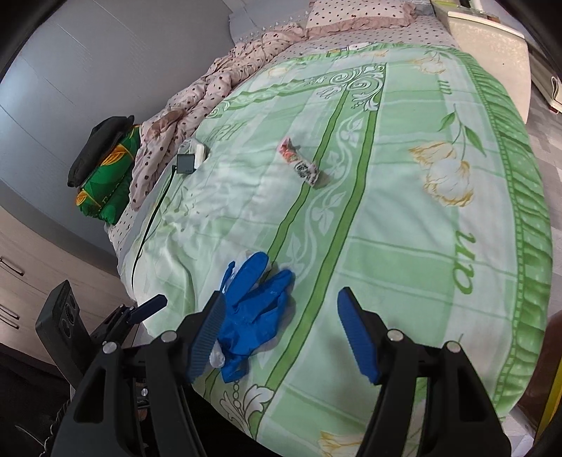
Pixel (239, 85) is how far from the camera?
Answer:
about 1.013 metres
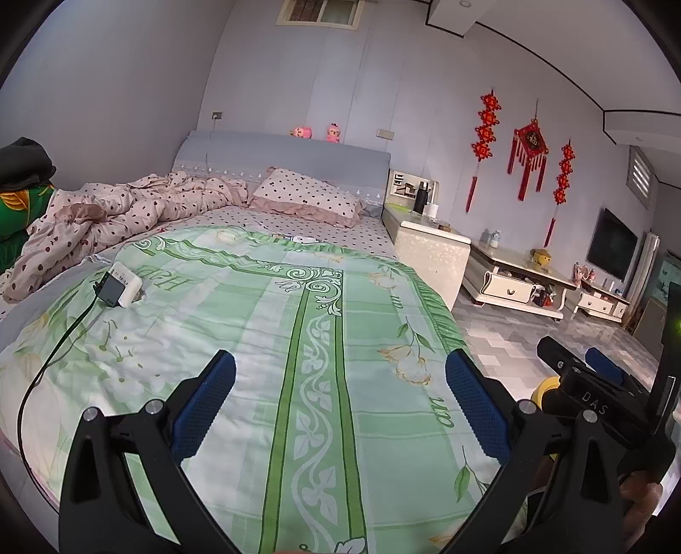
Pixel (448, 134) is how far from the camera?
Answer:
about 2.128 metres
